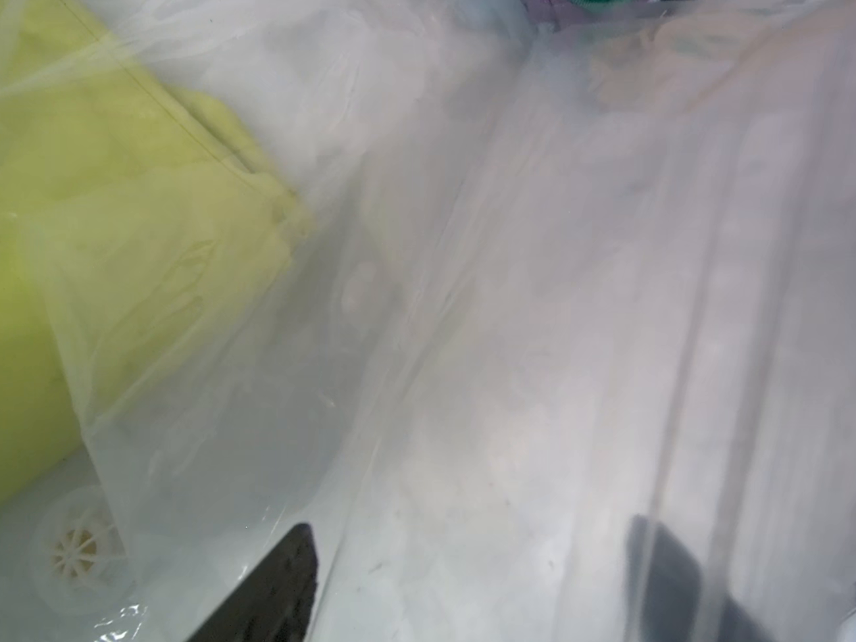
### Measured only along the gripper's pointing direction, how far away from the fingertips is the round white valve at [77, 548]?
[A] 3.2 inches
[B] 6.6 inches
[C] 4.6 inches
A

### To center the gripper's aim on the round white valve at [77, 548], which vertical direction in the camera picture?
[A] up
[B] down
B

### Could you tell me how far to the left or right the round white valve at [77, 548] is from the fingers?
[A] left by 7.9 inches
[B] right by 7.9 inches
A

